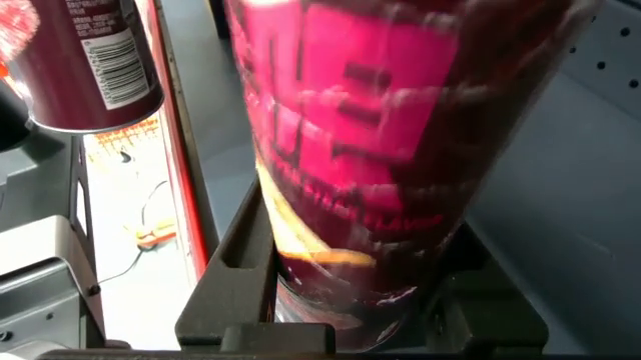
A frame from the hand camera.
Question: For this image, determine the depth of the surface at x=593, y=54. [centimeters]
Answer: 22.7

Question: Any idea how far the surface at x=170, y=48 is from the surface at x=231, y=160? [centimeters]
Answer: 16.4

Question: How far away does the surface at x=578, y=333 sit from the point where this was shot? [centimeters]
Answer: 15.2

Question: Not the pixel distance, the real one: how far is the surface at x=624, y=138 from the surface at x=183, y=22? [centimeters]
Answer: 38.7

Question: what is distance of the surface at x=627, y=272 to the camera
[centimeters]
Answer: 16.7

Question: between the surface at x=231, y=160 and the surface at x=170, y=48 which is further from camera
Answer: surface at x=170, y=48

